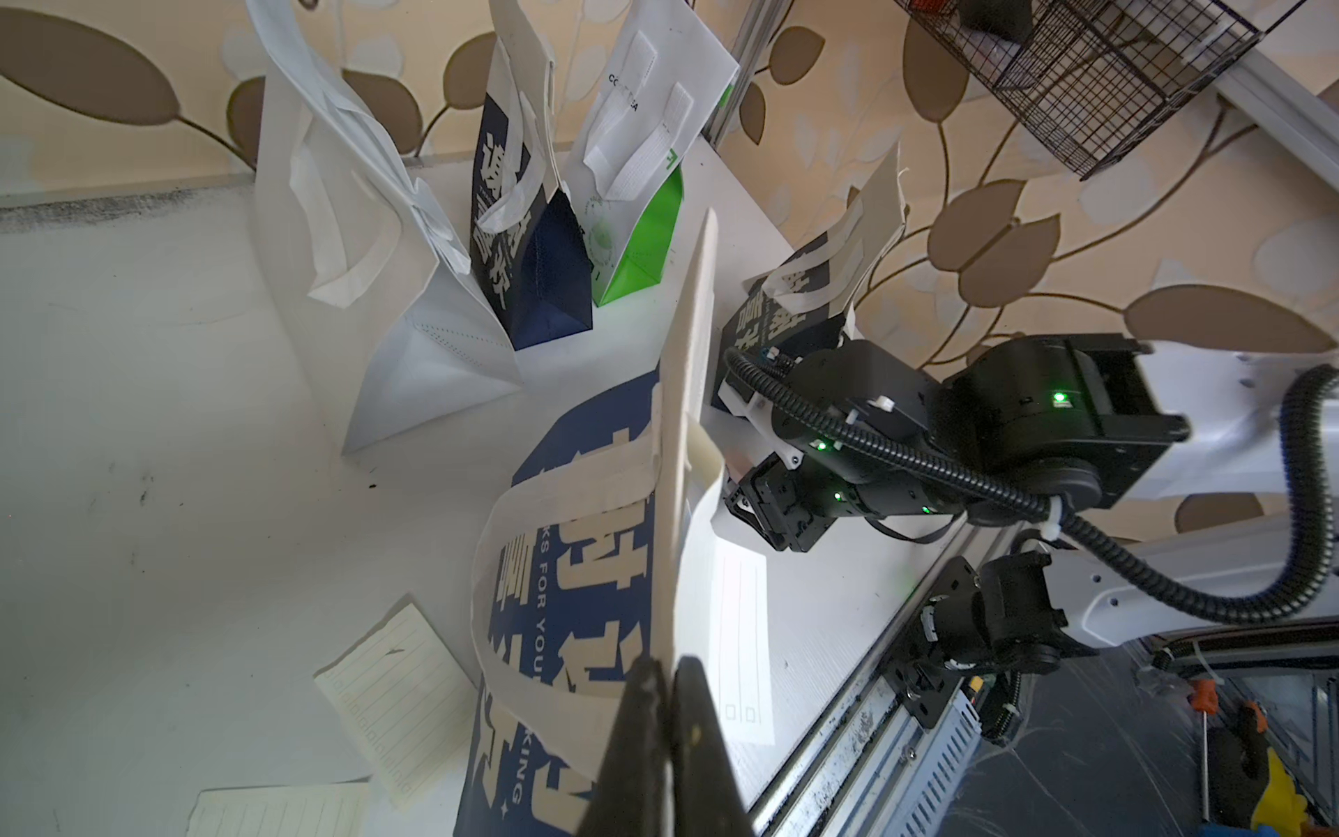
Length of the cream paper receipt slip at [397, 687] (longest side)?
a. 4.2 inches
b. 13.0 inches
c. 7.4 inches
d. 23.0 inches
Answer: a
